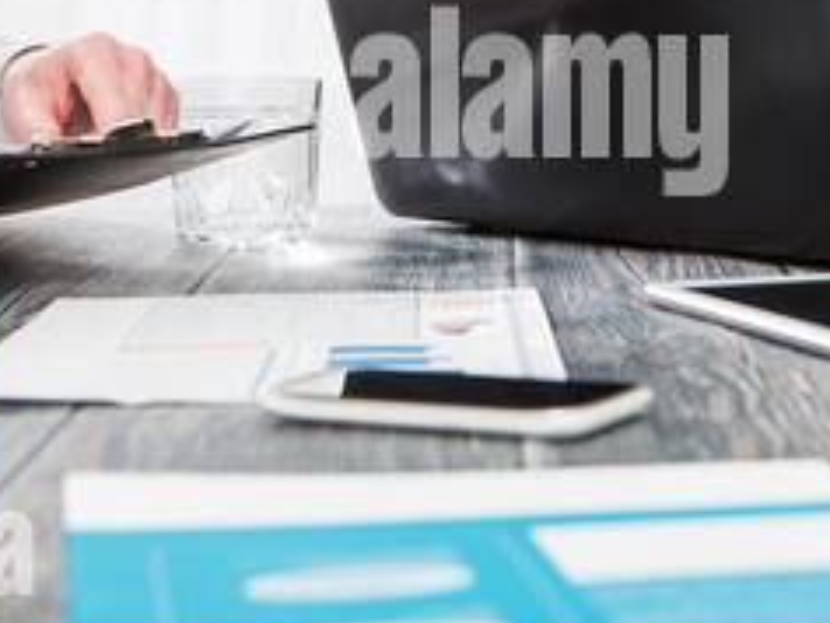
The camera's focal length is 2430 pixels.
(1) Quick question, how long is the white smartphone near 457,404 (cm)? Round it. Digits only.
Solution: 14
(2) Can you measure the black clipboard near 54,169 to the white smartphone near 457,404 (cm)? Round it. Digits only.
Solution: 34
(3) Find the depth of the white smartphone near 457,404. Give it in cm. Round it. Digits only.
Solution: 91
